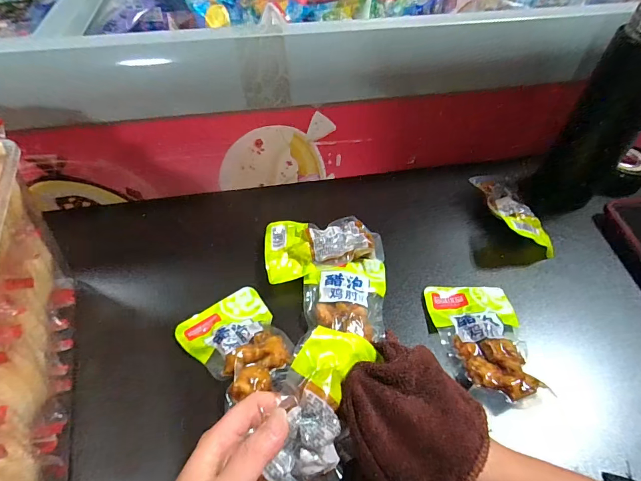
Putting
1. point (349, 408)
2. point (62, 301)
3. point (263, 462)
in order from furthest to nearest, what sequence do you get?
point (62, 301) → point (349, 408) → point (263, 462)

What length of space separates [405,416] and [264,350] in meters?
0.13

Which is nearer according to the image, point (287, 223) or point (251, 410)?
point (251, 410)

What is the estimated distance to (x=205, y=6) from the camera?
0.64m

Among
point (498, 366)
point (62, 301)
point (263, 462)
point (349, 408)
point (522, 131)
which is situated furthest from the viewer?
point (522, 131)

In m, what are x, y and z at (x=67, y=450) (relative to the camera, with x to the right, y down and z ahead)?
(-0.191, 0.159, 0.278)

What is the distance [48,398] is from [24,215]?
0.15 m

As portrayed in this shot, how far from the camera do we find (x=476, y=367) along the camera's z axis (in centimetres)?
30.7

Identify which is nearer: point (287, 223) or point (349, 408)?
point (349, 408)

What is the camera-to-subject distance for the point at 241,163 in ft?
1.45

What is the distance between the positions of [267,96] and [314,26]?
3.03 inches

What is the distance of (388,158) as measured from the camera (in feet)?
1.57

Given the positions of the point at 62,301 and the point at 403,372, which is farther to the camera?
the point at 62,301

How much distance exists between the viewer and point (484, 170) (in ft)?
1.58

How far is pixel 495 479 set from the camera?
222 mm

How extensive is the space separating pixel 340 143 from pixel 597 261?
31.6 centimetres

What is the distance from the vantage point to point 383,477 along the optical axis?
0.22 metres

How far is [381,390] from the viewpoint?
0.764 ft

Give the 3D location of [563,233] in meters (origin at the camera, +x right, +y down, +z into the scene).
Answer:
(0.284, -0.008, 0.432)

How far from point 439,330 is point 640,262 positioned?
0.789 feet

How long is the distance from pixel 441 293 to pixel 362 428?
7.20 inches

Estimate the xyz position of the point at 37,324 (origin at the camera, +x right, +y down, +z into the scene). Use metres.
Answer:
(-0.225, 0.067, 0.294)

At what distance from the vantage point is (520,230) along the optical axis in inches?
14.59
